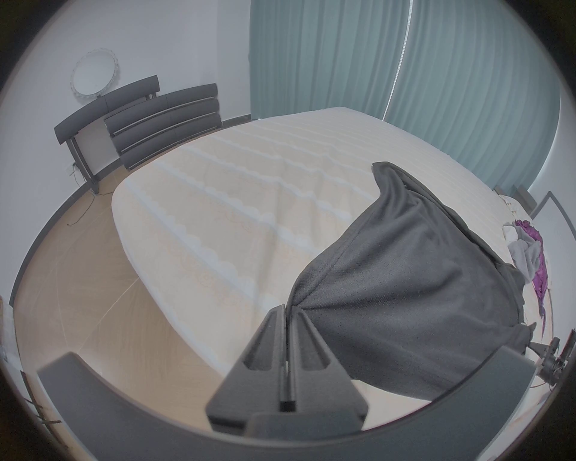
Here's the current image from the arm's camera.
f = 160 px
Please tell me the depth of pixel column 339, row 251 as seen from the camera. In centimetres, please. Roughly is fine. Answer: 14
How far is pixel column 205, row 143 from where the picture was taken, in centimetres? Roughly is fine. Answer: 33
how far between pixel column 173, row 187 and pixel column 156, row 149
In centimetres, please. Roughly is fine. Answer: 156
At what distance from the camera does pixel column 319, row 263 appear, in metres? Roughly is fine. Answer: 0.13
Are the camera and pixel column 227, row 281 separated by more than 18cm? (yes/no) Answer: no
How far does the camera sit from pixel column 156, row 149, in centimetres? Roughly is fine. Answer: 111
